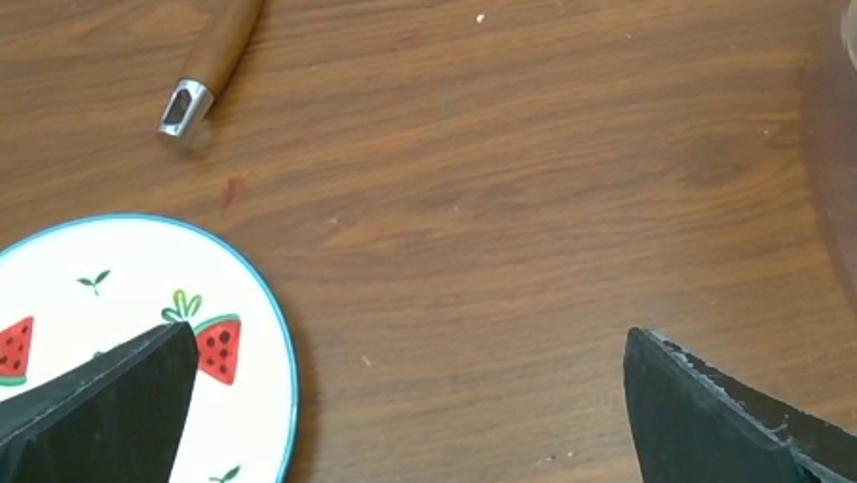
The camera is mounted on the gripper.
Centering the tool tip on the fruit plate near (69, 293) calls for a sideways translation of 0.184 m to the left.
Ignoring sideways offset, the fruit plate is ahead of the fingertips along the approach axis by 0.145 m.
